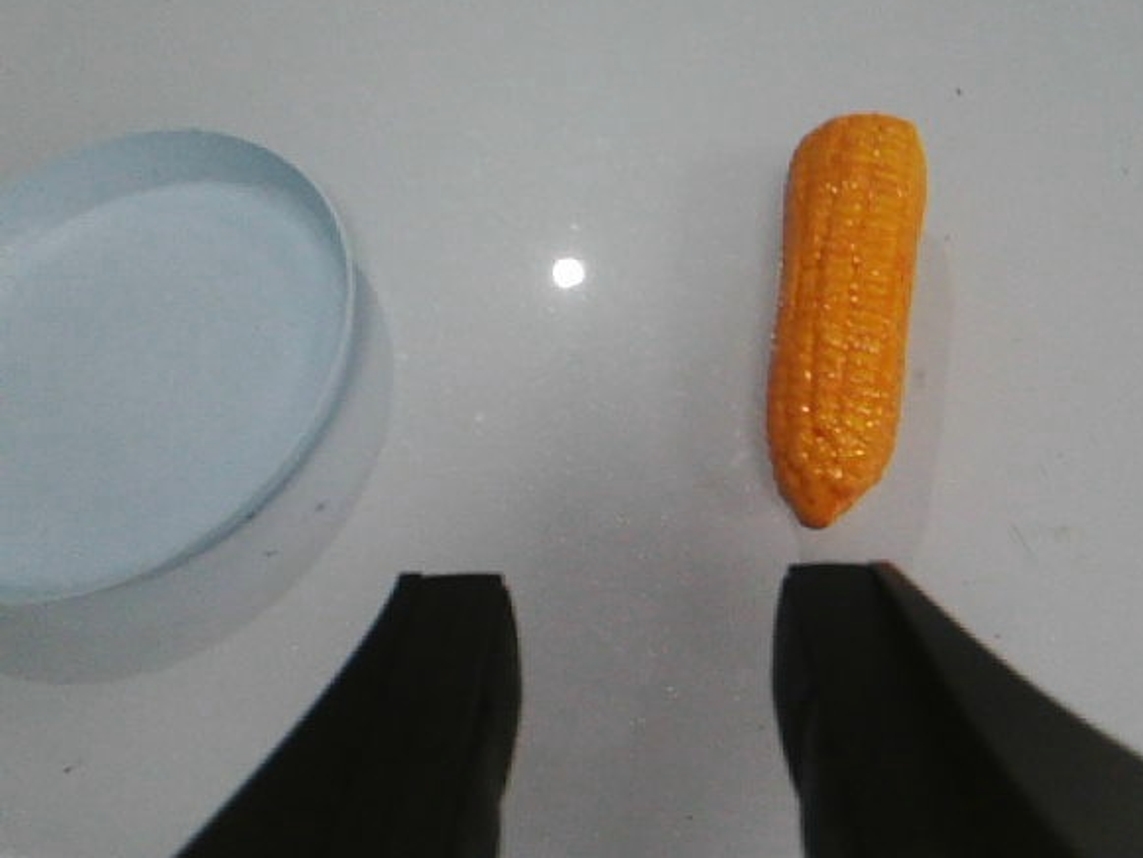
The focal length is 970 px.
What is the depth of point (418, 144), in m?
0.381
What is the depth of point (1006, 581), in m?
0.282
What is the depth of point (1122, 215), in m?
0.326
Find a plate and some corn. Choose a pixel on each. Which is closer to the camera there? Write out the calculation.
Plate: pixel (178, 268), depth: about 36.9 cm
Corn: pixel (854, 205), depth: about 29.1 cm
Compare the depths: 29.1 < 36.9
Closer to the camera: corn
